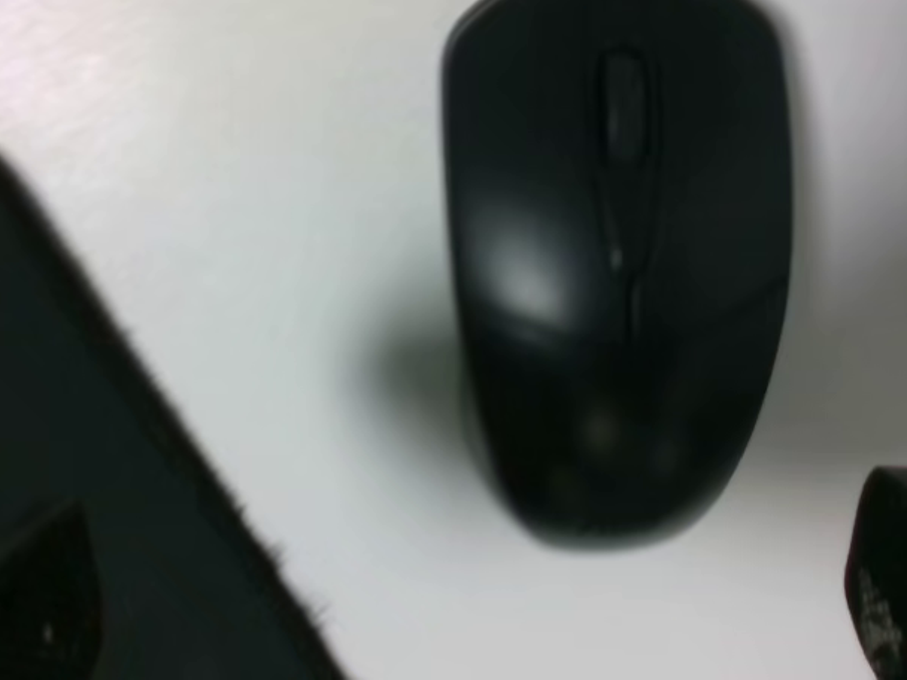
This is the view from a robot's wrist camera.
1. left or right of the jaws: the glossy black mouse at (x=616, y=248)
Right.
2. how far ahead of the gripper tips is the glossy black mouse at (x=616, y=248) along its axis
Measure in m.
About 0.043 meters.
